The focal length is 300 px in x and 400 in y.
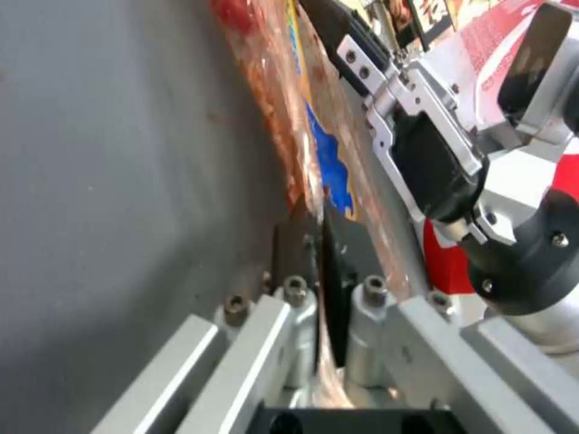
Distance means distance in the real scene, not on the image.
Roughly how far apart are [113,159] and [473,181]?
0.524 ft

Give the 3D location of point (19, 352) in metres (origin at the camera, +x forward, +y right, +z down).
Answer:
(0.068, -0.063, 0.024)

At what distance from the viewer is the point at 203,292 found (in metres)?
0.113

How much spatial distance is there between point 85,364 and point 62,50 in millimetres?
77

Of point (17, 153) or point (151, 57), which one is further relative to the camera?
point (151, 57)

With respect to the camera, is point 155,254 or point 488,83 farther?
point 488,83

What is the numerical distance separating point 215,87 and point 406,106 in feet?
0.332

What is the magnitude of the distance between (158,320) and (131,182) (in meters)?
0.038

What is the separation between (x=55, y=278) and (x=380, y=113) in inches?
6.07

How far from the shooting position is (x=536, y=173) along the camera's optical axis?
144mm

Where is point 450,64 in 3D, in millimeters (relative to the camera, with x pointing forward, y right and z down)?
(373, 208, -148)

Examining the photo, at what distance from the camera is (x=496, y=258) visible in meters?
0.169

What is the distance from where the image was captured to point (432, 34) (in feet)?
4.303

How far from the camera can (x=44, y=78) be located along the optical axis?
90 mm

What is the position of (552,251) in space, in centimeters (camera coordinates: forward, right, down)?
(16.0, 14.5, 1.3)

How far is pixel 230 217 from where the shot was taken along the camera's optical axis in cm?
13.6

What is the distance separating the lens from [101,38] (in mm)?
110

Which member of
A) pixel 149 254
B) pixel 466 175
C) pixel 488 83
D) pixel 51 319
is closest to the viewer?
pixel 51 319

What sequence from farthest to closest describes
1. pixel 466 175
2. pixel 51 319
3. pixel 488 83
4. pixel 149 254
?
pixel 488 83 → pixel 466 175 → pixel 149 254 → pixel 51 319

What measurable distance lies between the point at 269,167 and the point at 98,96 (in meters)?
0.091

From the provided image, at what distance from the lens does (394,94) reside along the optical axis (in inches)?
6.32

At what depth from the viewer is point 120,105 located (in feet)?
0.355

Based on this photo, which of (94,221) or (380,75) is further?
(380,75)
